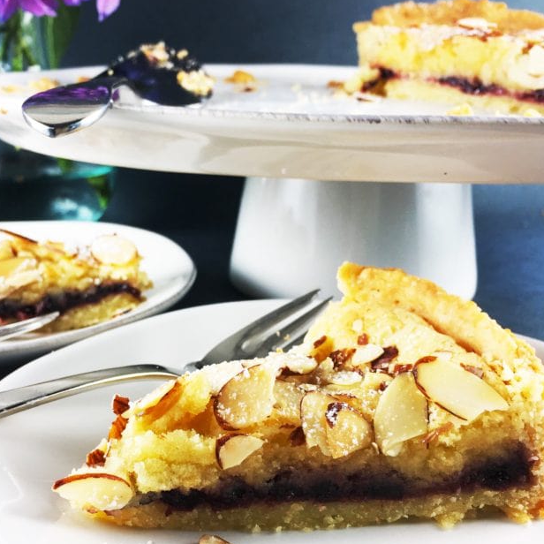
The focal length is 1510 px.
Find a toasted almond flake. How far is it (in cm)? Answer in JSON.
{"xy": [94, 490], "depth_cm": 34.8}
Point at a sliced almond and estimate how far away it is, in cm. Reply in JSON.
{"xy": [457, 389], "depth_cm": 36.6}
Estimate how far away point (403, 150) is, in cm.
40.3
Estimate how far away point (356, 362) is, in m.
0.389
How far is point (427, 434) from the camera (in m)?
0.363
